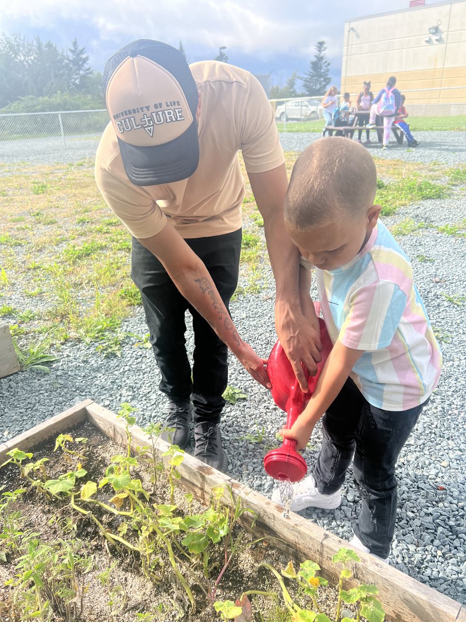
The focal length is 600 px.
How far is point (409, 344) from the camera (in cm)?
116.9
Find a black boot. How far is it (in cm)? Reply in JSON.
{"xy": [209, 445], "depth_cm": 174.3}
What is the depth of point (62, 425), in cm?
166.8
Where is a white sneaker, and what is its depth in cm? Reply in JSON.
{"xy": [308, 496], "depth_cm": 154.8}
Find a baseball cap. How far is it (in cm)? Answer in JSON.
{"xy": [153, 111], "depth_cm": 115.5}
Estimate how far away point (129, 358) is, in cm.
242.3
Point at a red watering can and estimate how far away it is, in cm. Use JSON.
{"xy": [292, 407], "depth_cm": 128.8}
